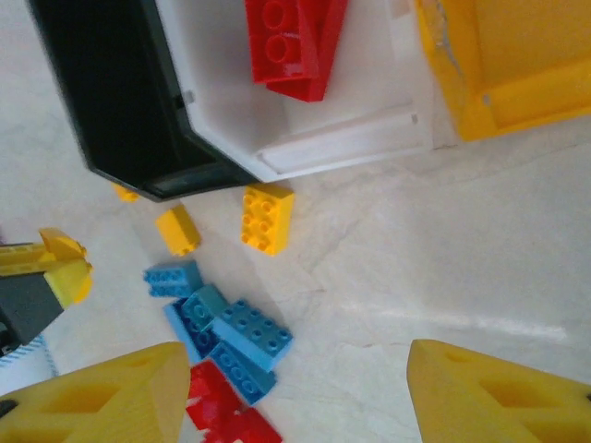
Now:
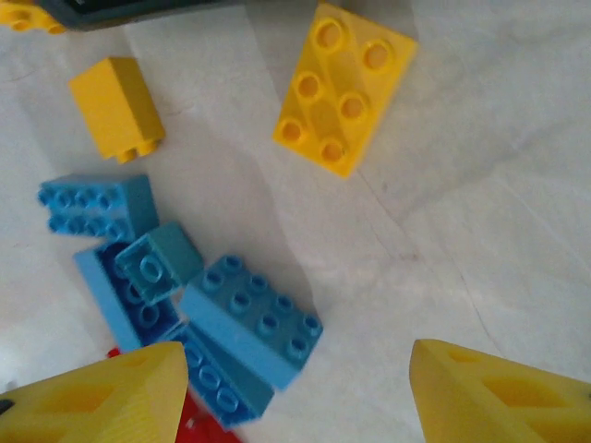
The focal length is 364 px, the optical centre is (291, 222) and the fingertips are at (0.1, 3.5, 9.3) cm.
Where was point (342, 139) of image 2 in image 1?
[265, 239]
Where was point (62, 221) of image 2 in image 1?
[154, 290]
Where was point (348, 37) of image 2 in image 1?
[257, 199]
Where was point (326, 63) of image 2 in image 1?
[251, 209]
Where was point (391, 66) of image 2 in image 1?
[274, 209]
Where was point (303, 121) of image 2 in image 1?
[249, 233]
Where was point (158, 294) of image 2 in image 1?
[205, 325]
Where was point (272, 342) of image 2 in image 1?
[259, 344]
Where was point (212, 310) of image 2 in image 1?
[229, 330]
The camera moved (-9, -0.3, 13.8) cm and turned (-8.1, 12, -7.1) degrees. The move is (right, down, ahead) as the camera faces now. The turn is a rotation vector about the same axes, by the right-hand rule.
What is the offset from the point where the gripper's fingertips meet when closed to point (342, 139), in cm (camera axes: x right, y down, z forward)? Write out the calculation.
Same point in image 1: (265, 239)
Lens distortion: small
Corrected for the turn = (265, 239) rotated by (8.1, -12, 7.1) degrees = (187, 179)
Disparity in x = 187 − 342 = -155 px
Pixels from centre = 187 − 291 = -104 px
Depth = (focal length × move right − pixels from centre × move ahead) / disparity = (364 × (-9) − (-104) × 13.8) / (-155) = (-3276 − (-1435.2)) / (-155) = -1840.8 / (-155) = 11.9 cm
Right of the camera = (x − centre x) × depth / focal length = (342 − 291) × 11.9 / 364 = 1.7 cm
Down from the camera = (y − centre y) × depth / focal length = (139 − 222) × 11.9 / 364 = -2.7 cm
From the fingertips = (right, down, depth) − fingertips = (1.7, -2.7, 11.9) − (0.1, 3.5, 9.3) = (1.6, -6.2, 2.6) cm
If I closed now, would that point be between the fingertips? no
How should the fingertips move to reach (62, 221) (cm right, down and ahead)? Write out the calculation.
Same point in image 1: (154, 290)
Lens distortion: small
Corrected for the turn = (154, 290) rotated by (8.1, -12, 7.1) degrees = (56, 218)
Disparity in x = 56 − 62 = -6 px, too small to triangulate
Depth ≈ 20.1 cm
Right of the camera ≈ -12.8 cm
Down from the camera ≈ 0.0 cm
From the fingertips = (right, down, depth) − fingertips = (-12.8, 0.0, 20.1) − (0.1, 3.5, 9.3) = (-12.9, -3.5, 10.8) cm
If I closed now, would that point be between the fingertips? no
